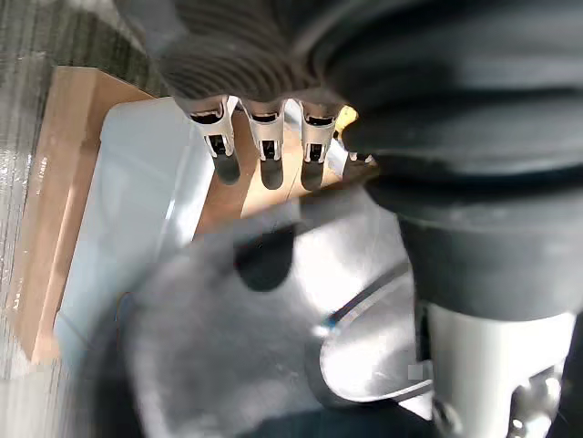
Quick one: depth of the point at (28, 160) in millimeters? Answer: From the viewpoint of this photo, the point at (28, 160) is 516 mm away.
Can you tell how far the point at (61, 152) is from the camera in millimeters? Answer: Along the camera's viewing axis, the point at (61, 152) is 439 mm out.
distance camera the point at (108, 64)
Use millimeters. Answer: From the lens, the point at (108, 64) is about 579 mm away.
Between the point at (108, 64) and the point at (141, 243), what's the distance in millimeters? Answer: The straight-line distance between the point at (108, 64) and the point at (141, 243) is 515 mm.
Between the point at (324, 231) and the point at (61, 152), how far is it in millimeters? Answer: distance from the point at (61, 152) to the point at (324, 231) is roughly 513 mm
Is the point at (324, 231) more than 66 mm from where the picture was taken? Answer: yes
